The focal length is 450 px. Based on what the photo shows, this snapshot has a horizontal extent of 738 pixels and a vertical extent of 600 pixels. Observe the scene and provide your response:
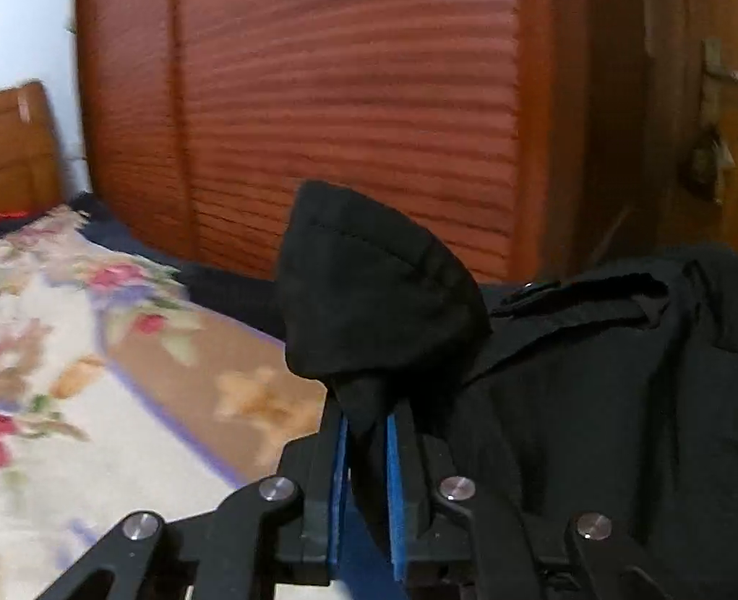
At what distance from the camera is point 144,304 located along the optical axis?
0.55 metres

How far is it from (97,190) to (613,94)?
148.1cm

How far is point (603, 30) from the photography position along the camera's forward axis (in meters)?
0.33

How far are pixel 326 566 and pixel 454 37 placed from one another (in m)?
0.44

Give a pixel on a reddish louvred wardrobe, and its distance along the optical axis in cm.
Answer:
[345, 22], 44.1 cm

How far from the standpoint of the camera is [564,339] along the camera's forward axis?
15.9 centimetres

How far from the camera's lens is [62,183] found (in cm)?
145.2

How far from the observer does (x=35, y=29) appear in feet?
3.68

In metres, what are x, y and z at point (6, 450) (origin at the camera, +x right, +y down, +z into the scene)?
(-0.417, 0.177, 0.363)

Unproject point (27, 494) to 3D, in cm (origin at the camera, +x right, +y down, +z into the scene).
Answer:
(-34.7, 20.1, 32.1)

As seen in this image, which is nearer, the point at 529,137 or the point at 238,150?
the point at 529,137

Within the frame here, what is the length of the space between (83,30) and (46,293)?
959 millimetres

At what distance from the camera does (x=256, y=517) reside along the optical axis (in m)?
0.07

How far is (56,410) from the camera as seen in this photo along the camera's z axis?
1.420 feet

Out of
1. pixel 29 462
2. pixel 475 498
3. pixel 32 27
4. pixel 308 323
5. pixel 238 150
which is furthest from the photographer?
pixel 32 27

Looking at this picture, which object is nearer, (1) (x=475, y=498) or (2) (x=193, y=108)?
(1) (x=475, y=498)

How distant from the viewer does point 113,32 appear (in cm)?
85.6

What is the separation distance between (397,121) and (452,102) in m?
0.07

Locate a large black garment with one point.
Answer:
(650, 384)
